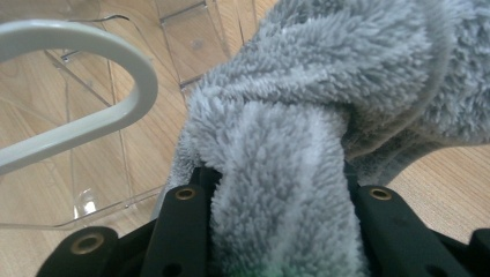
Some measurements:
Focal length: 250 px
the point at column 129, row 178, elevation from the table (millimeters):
0
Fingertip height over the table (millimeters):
57
